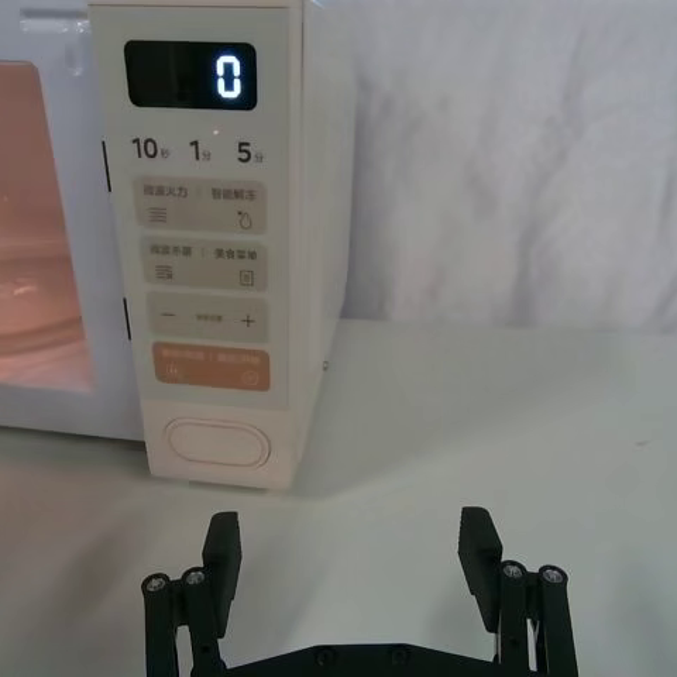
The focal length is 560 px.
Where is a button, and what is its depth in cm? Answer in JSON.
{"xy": [215, 444], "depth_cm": 29.4}
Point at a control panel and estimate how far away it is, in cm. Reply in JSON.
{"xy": [200, 254], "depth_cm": 24.7}
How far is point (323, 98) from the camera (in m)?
0.282
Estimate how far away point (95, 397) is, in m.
0.320
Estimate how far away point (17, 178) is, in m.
0.549
